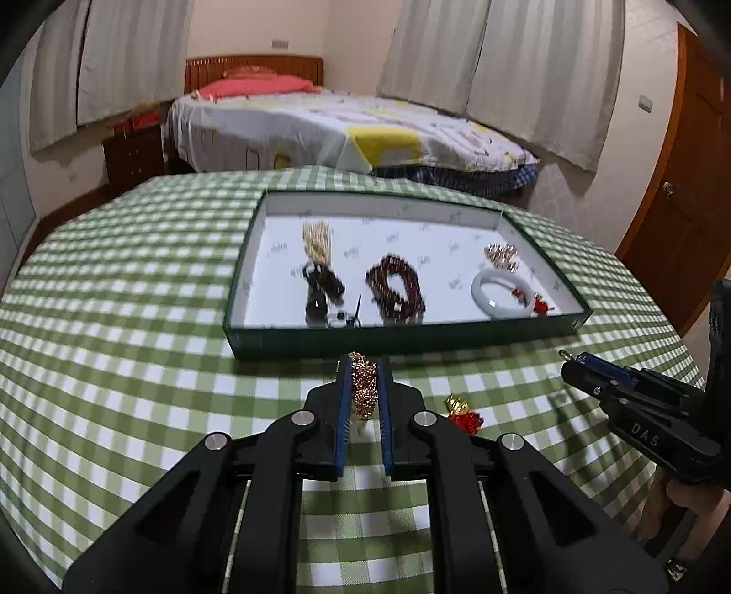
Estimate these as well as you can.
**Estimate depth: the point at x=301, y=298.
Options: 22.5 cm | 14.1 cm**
22.5 cm

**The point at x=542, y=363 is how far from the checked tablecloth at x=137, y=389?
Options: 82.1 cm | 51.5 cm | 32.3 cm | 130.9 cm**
32.3 cm

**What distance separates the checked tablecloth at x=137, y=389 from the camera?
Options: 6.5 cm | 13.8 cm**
13.8 cm

